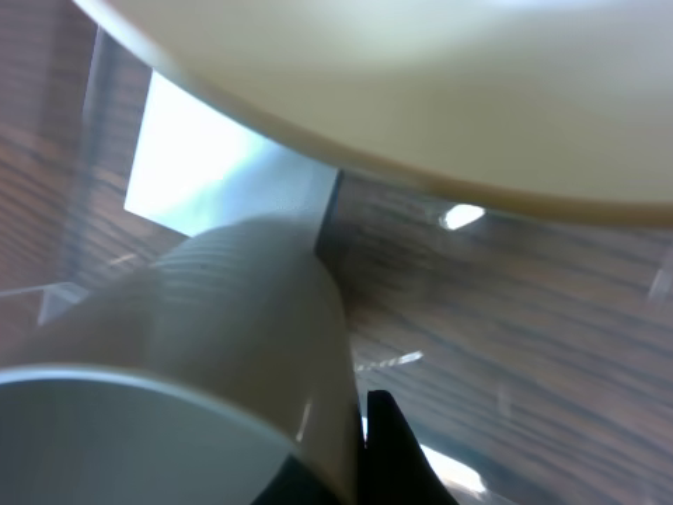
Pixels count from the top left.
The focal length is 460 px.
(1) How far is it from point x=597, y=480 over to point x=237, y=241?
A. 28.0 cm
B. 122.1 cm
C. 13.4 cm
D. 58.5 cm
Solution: C
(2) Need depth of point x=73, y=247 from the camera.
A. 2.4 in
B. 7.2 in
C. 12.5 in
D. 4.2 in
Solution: B
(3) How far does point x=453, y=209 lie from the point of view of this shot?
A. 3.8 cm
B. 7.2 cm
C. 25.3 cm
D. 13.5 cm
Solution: D
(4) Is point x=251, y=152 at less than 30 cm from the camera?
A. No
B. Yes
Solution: B
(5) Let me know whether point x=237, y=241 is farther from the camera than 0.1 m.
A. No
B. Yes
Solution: B
